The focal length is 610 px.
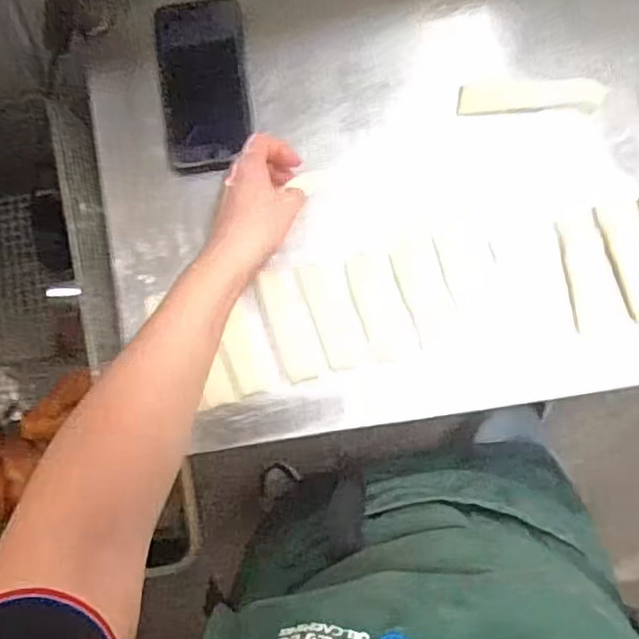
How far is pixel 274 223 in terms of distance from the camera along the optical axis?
0.464 metres

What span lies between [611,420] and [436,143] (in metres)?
0.996

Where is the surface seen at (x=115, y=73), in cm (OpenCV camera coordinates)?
(-19.1, -23.0, 57.0)

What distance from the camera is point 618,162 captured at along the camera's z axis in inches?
21.53

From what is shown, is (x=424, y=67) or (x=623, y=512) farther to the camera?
(x=623, y=512)

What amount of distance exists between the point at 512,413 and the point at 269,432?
68.7 cm

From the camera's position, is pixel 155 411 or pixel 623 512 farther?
pixel 623 512

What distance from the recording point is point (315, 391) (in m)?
0.547

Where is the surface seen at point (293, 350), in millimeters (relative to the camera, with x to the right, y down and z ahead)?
(-23, 27, 538)

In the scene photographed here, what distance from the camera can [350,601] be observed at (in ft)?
0.870

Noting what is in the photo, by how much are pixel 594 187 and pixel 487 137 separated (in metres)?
0.104

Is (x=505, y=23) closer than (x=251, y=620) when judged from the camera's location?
No

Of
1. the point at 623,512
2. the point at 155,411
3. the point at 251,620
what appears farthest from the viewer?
the point at 623,512

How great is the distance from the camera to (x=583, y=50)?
561mm

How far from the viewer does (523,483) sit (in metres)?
0.622

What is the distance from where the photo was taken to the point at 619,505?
1300mm

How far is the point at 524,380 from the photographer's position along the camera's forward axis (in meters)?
0.545

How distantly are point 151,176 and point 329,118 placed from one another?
17.2 cm

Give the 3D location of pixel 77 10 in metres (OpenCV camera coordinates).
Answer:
(-0.221, -0.283, 0.557)

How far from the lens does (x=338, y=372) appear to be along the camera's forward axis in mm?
547

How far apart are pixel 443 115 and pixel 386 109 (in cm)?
5.2

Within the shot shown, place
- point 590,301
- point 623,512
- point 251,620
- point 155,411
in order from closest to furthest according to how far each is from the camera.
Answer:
point 251,620 → point 155,411 → point 590,301 → point 623,512

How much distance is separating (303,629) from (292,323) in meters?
0.317
